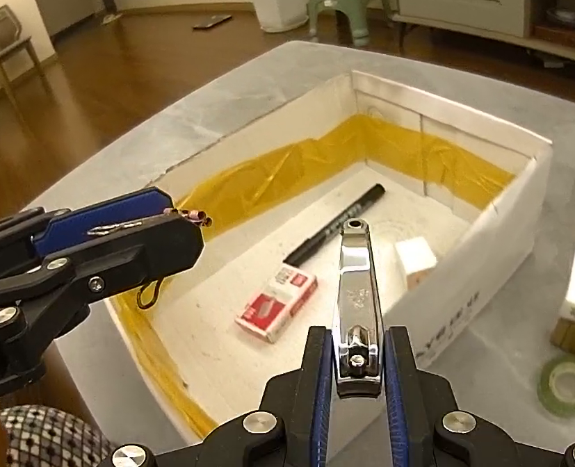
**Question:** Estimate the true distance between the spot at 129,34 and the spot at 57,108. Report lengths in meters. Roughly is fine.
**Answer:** 1.47 m

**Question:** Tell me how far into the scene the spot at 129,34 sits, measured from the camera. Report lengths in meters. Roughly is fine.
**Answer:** 3.63 m

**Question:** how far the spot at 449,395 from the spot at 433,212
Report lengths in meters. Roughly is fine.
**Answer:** 0.34 m

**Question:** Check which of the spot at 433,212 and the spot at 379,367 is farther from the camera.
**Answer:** The spot at 433,212

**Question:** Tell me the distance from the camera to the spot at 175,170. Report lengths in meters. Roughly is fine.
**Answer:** 0.35 m

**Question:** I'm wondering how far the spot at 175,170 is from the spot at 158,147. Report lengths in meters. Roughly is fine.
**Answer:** 0.35 m

